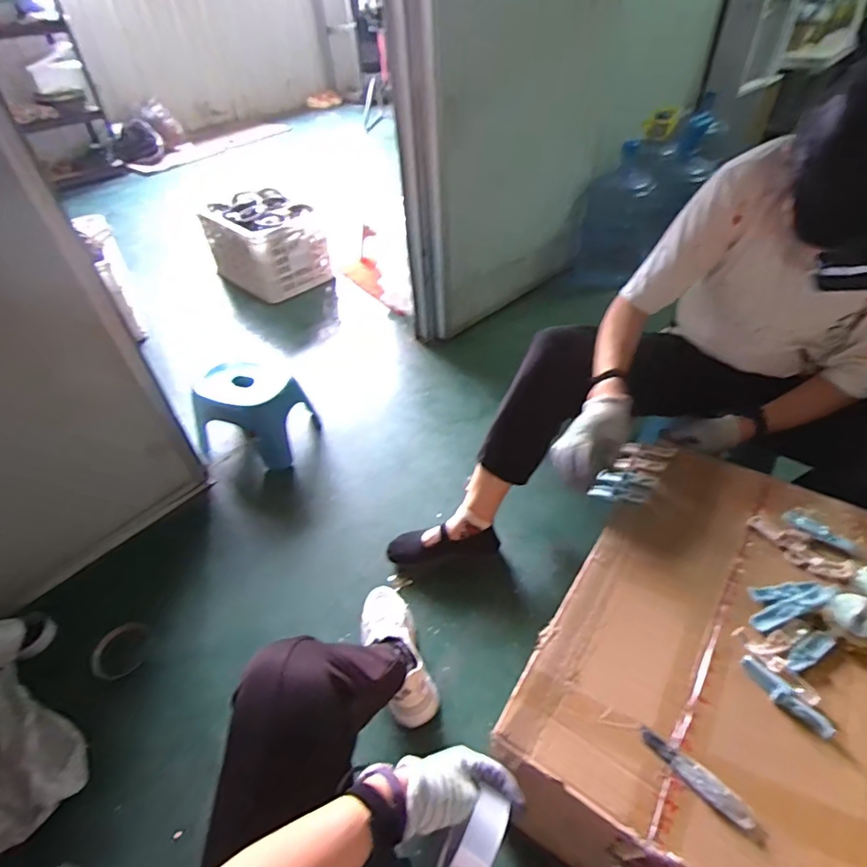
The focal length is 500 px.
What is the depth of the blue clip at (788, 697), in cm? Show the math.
Opposite edges: (740, 662), (836, 734)
Real span across the line of sight ~ 13.8 cm
Span in the image = sqrt((836 - 740)**2 + (734 - 662)**2) = 120 px
Depth = focal length * real span / span in the image = 500 * 13.8 / 120 = 57.5 cm
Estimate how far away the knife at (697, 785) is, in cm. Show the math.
Opposite edges: (641, 728), (765, 838)
Real span across the line of sight ~ 17.7 cm
Span in the image = sqrt((765 - 641)**2 + (838 - 728)**2) = 166 px
Depth = focal length * real span / span in the image = 500 * 17.7 / 166 = 53.3 cm
